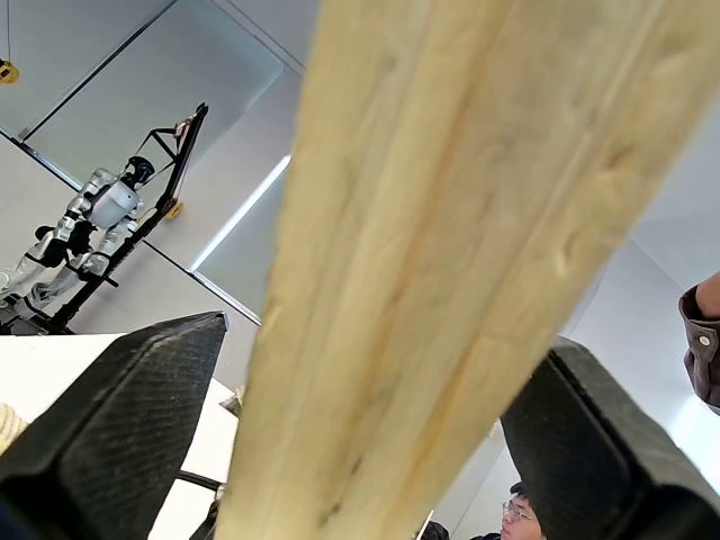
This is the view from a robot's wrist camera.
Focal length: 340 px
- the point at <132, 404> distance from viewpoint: 6.2 centimetres
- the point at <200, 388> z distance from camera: 8.8 centimetres
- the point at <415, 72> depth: 4.1 centimetres
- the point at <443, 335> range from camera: 5.7 centimetres
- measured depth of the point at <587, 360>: 6.7 centimetres
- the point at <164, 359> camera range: 7.2 centimetres
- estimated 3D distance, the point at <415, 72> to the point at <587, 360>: 6.1 centimetres
